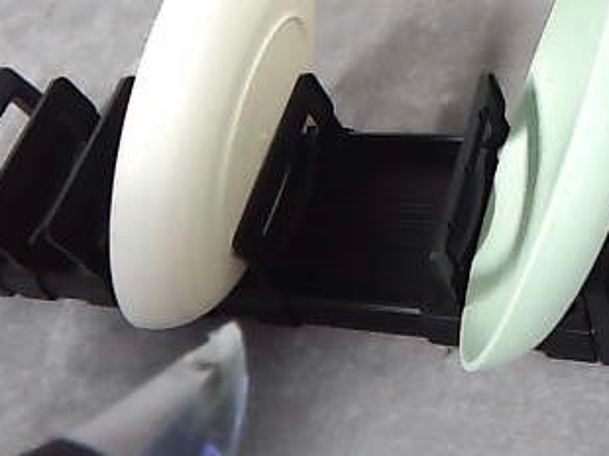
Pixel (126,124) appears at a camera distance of 33.8 cm.
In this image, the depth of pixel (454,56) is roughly 52.3 cm.
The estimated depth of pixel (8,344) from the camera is 56.4 cm.
